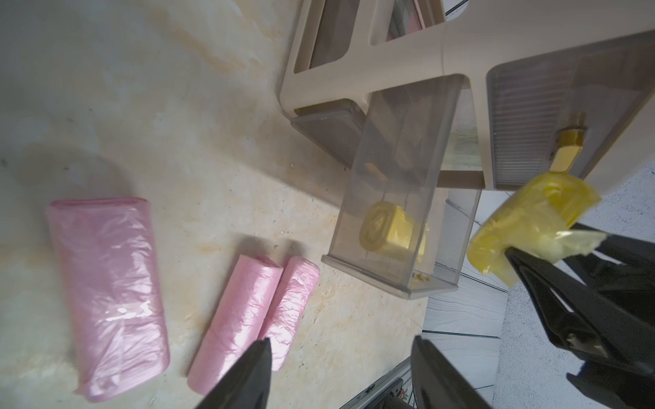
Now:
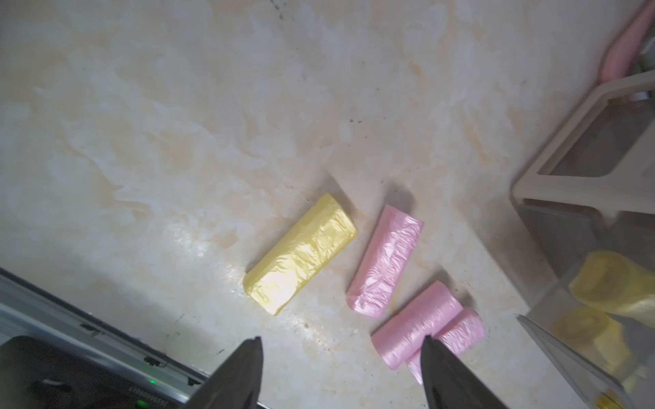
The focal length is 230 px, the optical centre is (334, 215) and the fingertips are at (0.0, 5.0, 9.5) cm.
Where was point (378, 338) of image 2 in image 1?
[196, 375]
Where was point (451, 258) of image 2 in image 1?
[249, 216]
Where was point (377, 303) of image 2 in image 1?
[141, 360]
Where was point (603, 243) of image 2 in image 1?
[367, 134]
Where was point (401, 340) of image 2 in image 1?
[224, 358]
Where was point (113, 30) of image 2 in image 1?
out of view
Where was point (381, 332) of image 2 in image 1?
[197, 364]
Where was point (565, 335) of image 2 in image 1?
[370, 242]
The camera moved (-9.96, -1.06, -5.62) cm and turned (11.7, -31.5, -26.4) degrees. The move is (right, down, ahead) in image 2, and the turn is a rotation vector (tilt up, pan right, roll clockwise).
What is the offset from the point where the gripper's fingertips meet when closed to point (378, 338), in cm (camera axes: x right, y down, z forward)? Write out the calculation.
In image 1: (196, 375)
Lens distortion: small
With the camera's turn undone = (196, 375) rotated by (-11.7, 31.5, 26.4) degrees = (267, 359)
Disparity in x = 267 - 378 = -111 px
Pixels from centre = 267 - 334 = -67 px
Depth = (focal length × move right - pixels from centre × move ahead) / disparity = (230 × (-9.96) - (-67) × (-5.62)) / (-111) = (-2290.8 - 376.54) / (-111) = -2667.34 / (-111) = 24.0 cm
Right of the camera ≈ 4.6 cm
Down from the camera ≈ 12.0 cm
From the fingertips = (right, down, depth) - fingertips = (4.6, 12.0, 24.0) - (0.0, 5.0, 9.5) = (4.6, 7.0, 14.5) cm
Between the fingers? no
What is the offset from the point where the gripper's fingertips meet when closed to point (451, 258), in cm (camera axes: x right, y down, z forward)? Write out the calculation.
In image 1: (249, 216)
Lens distortion: small
With the camera's turn undone = (249, 216) rotated by (-11.7, 31.5, 26.4) degrees = (373, 254)
Disparity in x = 373 - 451 = -78 px
Pixels from centre = 373 - 334 = 39 px
Depth = (focal length × move right - pixels from centre × move ahead) / disparity = (230 × (-9.96) - 39 × (-5.62)) / (-78) = (-2290.8 - (-219.18)) / (-78) = -2071.62 / (-78) = 26.6 cm
Right of the camera ≈ 13.6 cm
Down from the camera ≈ 4.6 cm
From the fingertips = (right, down, depth) - fingertips = (13.6, 4.6, 26.6) - (0.0, 5.0, 9.5) = (13.6, -0.4, 17.1) cm
Between the fingers? no
